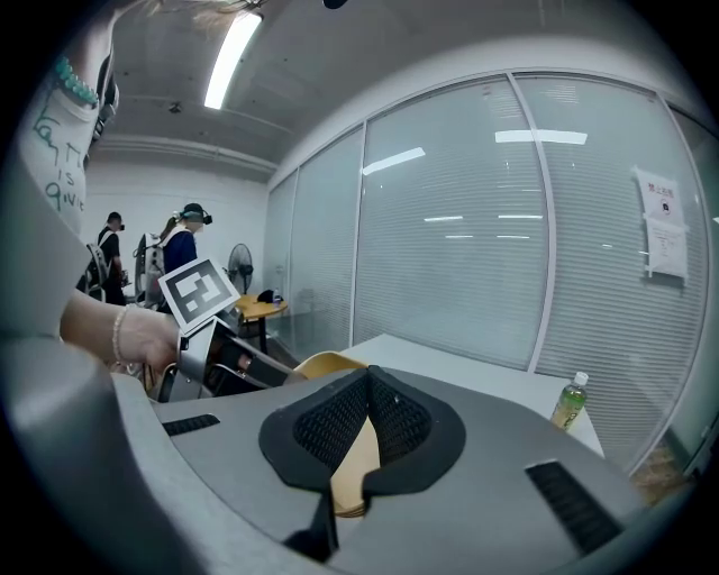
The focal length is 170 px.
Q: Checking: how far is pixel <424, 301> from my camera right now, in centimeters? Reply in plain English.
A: The distance between the lens and pixel <424, 301> is 87.3 cm.
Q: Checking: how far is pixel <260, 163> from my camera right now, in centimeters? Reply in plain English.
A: The distance between the lens and pixel <260, 163> is 207.3 cm.
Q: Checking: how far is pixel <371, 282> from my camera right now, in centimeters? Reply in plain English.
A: The distance between the lens and pixel <371, 282> is 109.7 cm.
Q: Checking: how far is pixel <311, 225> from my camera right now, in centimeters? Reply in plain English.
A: The distance between the lens and pixel <311, 225> is 153.7 cm.
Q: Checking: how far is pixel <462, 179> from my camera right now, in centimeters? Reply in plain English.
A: The distance between the lens and pixel <462, 179> is 70.0 cm.
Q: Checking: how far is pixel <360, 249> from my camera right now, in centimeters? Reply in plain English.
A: The distance between the lens and pixel <360, 249> is 115.1 cm.
